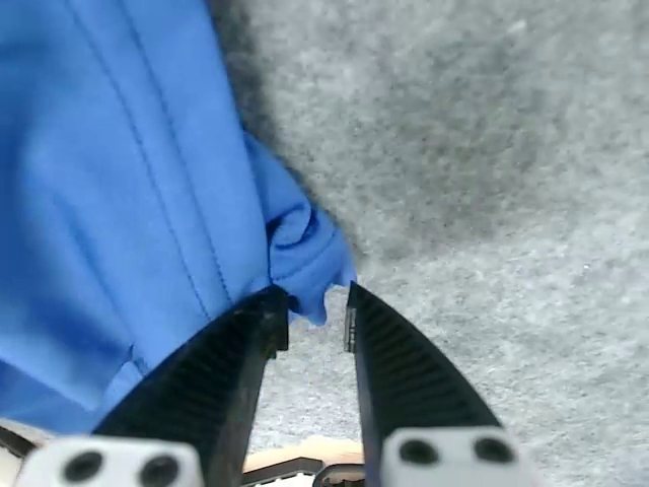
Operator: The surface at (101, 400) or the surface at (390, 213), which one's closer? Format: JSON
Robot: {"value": "surface at (390, 213)"}
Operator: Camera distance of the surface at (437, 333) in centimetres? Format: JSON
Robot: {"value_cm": 16.2}
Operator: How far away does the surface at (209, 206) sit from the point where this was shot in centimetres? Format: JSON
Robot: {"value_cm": 11.2}
